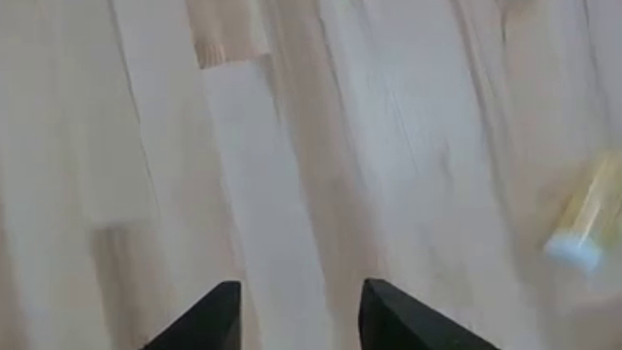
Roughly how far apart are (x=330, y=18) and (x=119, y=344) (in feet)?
0.768

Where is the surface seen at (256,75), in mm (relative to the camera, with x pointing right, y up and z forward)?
(-34, 60, 327)

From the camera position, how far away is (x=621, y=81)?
33.7 cm

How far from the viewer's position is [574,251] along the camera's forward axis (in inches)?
11.93

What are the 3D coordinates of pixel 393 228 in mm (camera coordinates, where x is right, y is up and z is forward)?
(47, -32, 320)

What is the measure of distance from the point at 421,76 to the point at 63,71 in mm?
219

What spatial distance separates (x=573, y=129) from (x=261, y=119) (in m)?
0.183

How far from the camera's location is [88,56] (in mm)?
323

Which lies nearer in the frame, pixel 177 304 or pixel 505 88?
pixel 177 304

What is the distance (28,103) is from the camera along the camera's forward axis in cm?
31.7

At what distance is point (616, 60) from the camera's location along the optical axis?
339mm

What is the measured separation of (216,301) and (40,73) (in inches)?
11.35

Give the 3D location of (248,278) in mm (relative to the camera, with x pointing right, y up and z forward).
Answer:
(-38, -61, 312)

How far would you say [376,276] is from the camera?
31.6 cm

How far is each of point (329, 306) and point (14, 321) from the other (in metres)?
0.192

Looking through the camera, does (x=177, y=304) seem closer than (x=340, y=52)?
Yes

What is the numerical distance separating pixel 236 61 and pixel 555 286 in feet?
0.751

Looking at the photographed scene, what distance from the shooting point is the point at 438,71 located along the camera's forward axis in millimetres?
333

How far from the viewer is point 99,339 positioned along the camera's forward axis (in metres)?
0.303

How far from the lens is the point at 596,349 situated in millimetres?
317
